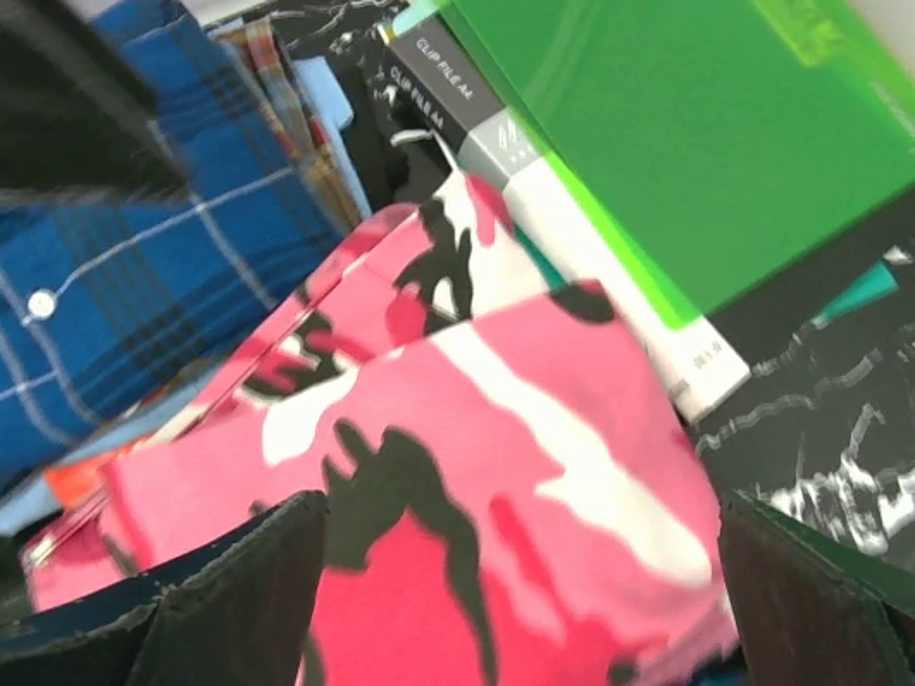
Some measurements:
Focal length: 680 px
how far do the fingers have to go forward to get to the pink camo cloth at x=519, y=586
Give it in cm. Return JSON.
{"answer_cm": 6.2}
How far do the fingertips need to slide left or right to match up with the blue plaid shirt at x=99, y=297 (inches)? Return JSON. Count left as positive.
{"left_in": 8.5}
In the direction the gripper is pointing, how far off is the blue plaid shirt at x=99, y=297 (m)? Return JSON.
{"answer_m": 0.184}
